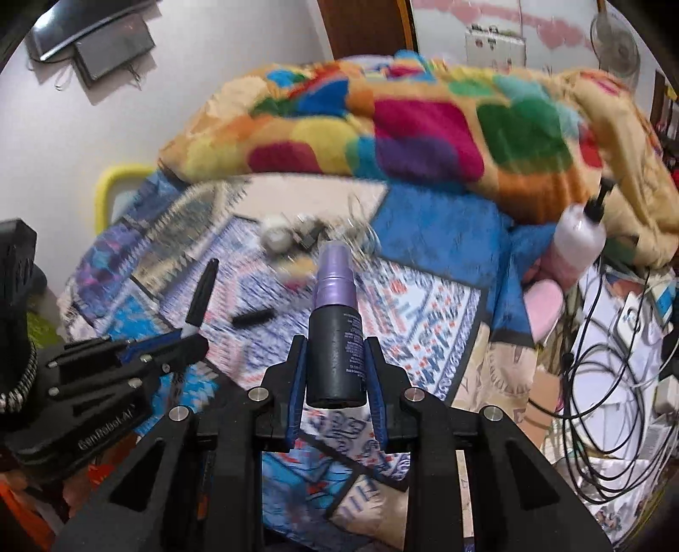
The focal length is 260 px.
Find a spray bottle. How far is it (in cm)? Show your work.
Pixel: (338, 331)
Opposite edges: (308, 326), (362, 323)
Apparent size = √((362 − 308)² + (326 − 323)²) = 54 px
Physical size ≈ 2.5 cm
Distance from the camera = focal length × physical size ÷ apparent size = 260 × 2.5 ÷ 54 = 12.0 cm
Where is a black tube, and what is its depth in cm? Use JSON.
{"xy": [253, 317], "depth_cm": 24.4}
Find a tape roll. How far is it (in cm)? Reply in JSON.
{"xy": [276, 238], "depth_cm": 26.8}
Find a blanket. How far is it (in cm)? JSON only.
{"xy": [425, 128], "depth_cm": 29.4}
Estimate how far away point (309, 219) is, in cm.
30.1
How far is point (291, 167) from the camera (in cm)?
40.9
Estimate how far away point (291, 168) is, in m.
0.411
